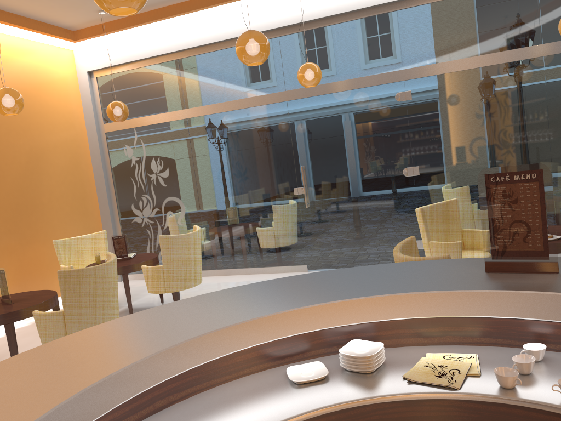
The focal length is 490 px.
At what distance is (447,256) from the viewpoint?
2.69 meters

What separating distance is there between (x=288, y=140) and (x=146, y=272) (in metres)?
2.80

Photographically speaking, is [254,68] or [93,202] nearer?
[254,68]

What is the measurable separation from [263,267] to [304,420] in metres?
5.84

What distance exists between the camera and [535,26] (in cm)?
582

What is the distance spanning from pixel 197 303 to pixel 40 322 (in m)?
2.62

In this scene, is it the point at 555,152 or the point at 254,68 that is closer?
the point at 555,152

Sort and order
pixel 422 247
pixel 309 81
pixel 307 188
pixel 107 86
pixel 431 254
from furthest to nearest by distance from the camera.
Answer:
pixel 107 86
pixel 307 188
pixel 422 247
pixel 309 81
pixel 431 254

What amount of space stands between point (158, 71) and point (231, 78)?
4.09 feet

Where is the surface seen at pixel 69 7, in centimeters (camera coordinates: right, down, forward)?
(-277, -266, 638)

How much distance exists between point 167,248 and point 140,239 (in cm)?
290

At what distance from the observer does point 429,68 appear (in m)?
6.26

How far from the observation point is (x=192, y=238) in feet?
18.2

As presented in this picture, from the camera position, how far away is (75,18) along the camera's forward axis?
22.4 feet

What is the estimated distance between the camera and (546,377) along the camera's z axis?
162cm

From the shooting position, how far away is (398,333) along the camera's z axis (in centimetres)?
201

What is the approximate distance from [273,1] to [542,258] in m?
5.87

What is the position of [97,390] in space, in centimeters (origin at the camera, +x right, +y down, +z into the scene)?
(-51, 50, 135)

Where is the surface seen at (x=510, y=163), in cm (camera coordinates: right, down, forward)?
(289, -60, 611)

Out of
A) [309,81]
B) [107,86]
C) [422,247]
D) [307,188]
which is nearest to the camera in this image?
[309,81]

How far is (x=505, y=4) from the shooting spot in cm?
590

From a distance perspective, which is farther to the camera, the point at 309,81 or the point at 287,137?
the point at 287,137

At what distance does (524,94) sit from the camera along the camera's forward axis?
5.96m
